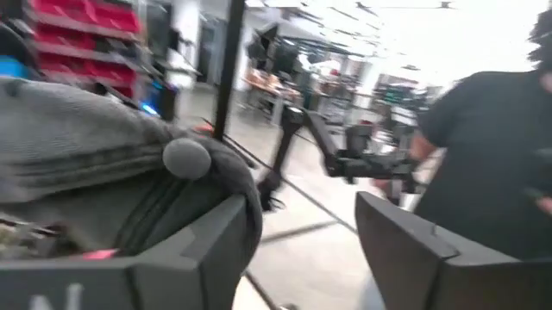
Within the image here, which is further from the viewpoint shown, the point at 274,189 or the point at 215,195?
the point at 274,189

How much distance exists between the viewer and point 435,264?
61 mm

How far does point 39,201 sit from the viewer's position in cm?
11.1

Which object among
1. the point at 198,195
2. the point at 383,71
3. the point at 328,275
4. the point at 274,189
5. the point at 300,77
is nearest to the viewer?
the point at 198,195

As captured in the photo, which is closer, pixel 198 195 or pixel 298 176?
pixel 198 195

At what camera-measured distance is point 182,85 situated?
14.490ft

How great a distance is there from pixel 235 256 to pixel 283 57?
5762mm

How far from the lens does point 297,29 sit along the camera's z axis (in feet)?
17.362

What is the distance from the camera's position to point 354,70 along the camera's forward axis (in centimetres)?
504.3

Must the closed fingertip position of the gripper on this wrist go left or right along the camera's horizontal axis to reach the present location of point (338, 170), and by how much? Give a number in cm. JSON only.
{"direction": "right", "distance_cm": 16.8}

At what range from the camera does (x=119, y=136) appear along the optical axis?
11.0 cm

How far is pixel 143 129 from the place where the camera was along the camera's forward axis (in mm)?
111

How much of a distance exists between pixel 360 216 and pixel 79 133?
0.373 feet

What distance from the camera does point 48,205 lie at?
0.112m

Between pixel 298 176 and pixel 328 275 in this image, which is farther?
pixel 298 176

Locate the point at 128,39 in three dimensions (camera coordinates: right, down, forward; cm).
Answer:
(-230.3, -183.5, 426.5)

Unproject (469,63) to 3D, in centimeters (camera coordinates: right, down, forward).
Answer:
(285.1, -141.3, 411.4)

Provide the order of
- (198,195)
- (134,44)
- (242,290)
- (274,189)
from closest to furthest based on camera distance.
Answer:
(198,195) < (242,290) < (274,189) < (134,44)

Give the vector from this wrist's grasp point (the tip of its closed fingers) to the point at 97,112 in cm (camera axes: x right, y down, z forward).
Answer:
(-8.2, -3.7, 0.0)

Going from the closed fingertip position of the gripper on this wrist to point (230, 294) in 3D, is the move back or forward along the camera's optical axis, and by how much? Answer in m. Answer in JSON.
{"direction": "back", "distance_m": 0.027}

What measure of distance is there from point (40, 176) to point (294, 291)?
204.3 cm

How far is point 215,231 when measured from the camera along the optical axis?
0.072 meters

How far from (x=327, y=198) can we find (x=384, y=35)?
311.5 cm

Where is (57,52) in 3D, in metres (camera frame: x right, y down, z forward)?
(-3.053, -1.465, 3.812)

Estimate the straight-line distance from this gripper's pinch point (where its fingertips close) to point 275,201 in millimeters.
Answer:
1010

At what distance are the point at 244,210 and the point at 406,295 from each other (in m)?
0.054

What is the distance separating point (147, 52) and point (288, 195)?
3250mm
